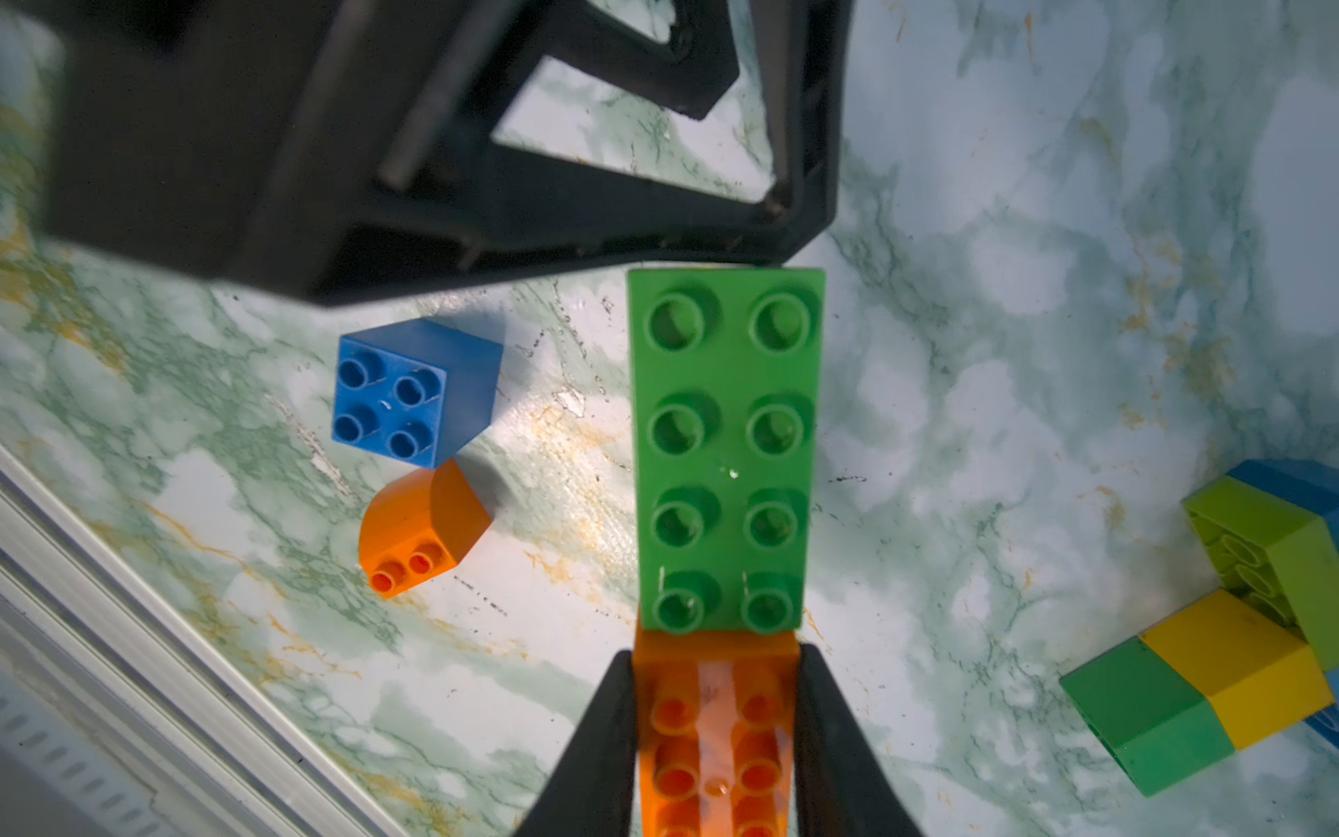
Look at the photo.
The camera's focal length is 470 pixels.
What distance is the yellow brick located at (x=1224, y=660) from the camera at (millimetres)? ~182 millimetres.
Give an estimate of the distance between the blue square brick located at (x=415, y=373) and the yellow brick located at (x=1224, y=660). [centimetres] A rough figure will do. ~31 centimetres.
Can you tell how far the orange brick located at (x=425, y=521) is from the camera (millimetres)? ~160 millimetres.
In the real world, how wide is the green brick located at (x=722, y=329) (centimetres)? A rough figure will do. ~3 centimetres.
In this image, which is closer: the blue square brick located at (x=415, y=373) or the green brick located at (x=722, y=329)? The green brick.
